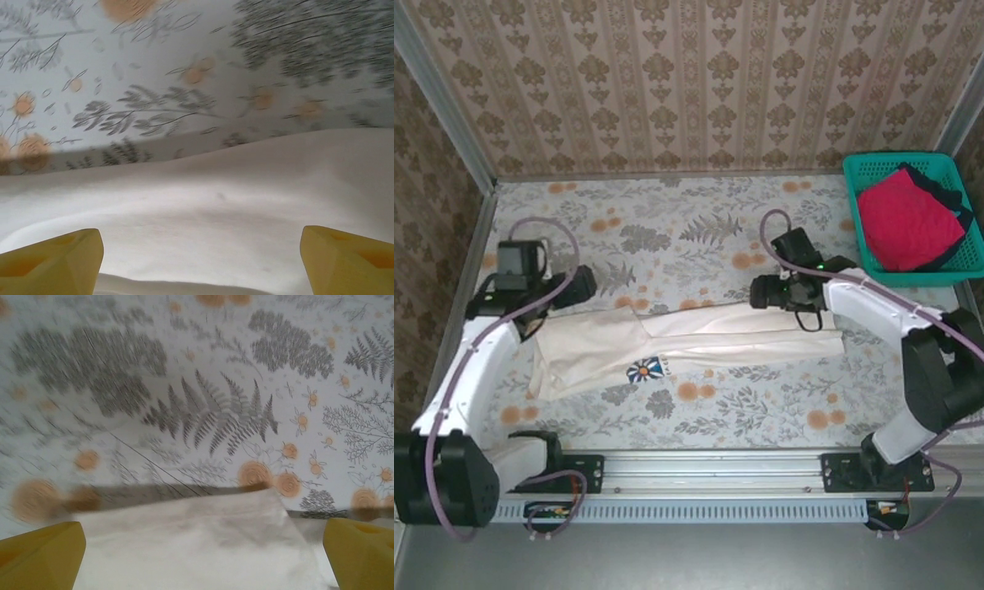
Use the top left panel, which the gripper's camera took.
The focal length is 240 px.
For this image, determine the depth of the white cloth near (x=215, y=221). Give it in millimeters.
Around 156 mm
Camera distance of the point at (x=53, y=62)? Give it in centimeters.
Around 18.0 cm
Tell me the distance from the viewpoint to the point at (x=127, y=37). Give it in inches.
Around 6.6 in
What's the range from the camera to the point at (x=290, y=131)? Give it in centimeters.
Around 15.2 cm
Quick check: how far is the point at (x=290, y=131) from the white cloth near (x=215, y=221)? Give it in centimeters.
Around 7.5 cm
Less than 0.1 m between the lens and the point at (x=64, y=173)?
No
